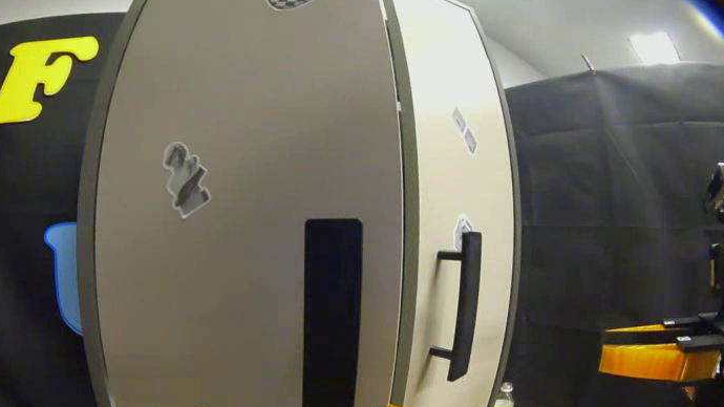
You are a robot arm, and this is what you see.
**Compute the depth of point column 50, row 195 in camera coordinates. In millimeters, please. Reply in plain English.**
About 537 millimetres.

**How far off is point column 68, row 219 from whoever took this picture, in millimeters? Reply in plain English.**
Around 564 millimetres.

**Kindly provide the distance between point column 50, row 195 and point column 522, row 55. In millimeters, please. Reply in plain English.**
Around 3276 millimetres.

